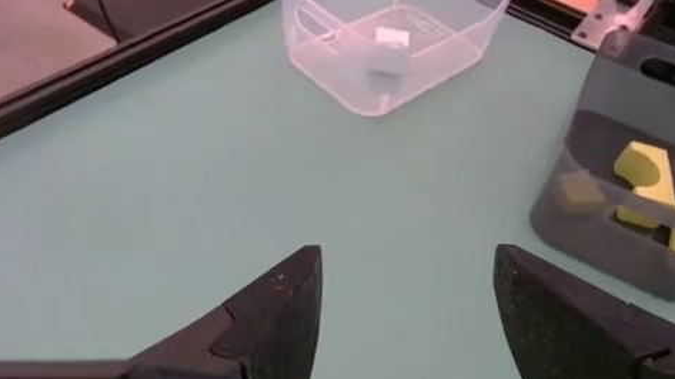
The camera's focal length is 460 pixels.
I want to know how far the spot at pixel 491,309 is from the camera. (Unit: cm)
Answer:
29.2 centimetres
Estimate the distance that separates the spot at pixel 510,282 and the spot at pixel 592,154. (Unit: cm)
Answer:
34.9 centimetres
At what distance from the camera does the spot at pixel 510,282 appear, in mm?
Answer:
93 millimetres
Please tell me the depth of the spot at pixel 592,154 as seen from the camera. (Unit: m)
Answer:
0.385 metres
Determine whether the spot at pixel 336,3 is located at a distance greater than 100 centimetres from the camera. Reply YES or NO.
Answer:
NO
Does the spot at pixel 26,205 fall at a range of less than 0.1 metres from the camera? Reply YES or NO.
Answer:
NO
